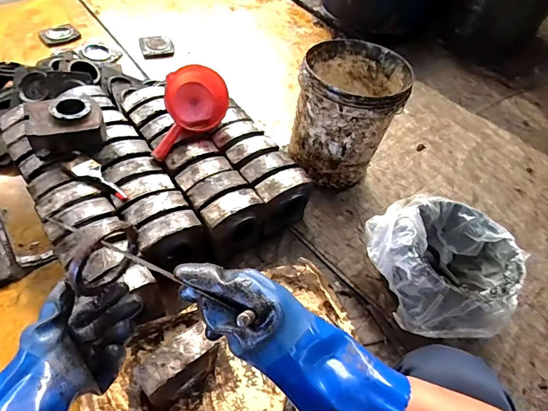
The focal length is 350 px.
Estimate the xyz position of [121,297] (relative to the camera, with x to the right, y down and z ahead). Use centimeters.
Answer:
(-17.8, 10.8, 39.6)

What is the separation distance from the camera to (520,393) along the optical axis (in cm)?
79.5

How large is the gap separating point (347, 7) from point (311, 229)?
1.14m

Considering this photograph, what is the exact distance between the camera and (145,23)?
62.44 inches

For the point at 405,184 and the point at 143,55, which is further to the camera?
the point at 143,55

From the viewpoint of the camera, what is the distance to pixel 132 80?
126.1 cm

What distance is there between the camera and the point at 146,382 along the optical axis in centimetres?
60.8

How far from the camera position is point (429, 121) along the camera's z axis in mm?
1386

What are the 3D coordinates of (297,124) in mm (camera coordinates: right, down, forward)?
(67, -237, 1073)

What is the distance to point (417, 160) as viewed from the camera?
1.25m

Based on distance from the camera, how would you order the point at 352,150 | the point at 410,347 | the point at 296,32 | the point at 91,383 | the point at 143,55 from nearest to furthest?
the point at 91,383 < the point at 410,347 < the point at 352,150 < the point at 143,55 < the point at 296,32

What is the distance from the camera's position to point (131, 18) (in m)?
1.60

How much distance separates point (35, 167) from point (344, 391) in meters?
0.92

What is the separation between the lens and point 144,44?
1.51 metres

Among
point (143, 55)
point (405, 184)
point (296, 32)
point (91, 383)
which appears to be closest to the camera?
point (91, 383)

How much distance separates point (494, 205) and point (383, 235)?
18.00 inches

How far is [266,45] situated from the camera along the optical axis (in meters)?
1.63

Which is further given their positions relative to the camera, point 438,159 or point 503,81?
point 503,81

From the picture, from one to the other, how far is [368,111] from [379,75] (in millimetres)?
255

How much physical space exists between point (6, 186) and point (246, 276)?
1.05 meters

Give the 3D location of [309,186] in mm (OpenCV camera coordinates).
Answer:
(93, -49, 973)

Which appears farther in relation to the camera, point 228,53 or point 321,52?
point 228,53

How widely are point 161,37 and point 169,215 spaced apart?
3.428ft
